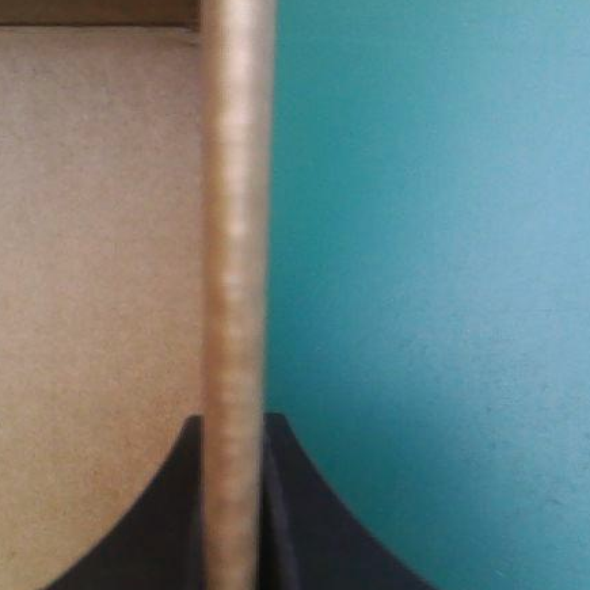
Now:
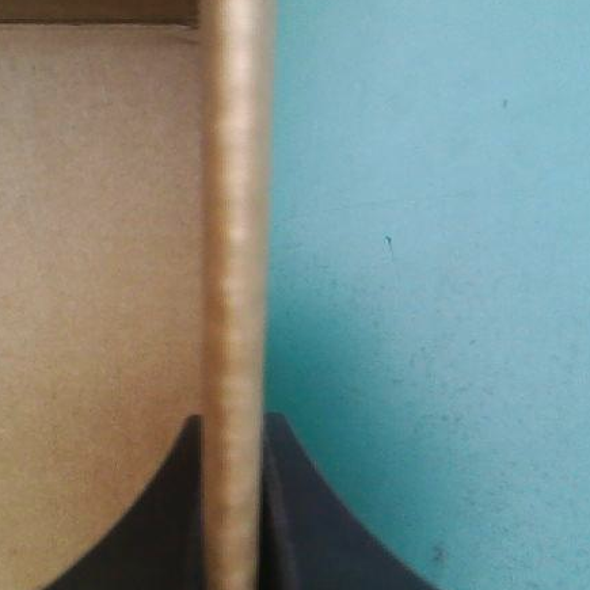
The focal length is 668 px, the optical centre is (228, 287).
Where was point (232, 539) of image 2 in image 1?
moved
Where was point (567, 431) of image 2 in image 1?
out of view
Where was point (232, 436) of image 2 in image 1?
moved
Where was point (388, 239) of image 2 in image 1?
out of view
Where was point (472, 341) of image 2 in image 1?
out of view
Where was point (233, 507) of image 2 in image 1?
moved
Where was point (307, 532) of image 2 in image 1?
on the gripper
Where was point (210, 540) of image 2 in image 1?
on the gripper
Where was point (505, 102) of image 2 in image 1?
out of view
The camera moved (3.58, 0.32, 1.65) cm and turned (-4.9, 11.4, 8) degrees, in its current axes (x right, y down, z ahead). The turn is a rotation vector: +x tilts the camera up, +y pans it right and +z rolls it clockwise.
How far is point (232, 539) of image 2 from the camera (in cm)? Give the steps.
In image 1: it moved, so can't triangulate
Depth by eye ~ 8.2 cm
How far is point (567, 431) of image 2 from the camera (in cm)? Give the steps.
In image 1: out of view, so can't triangulate
Depth by eye ~ 29.7 cm
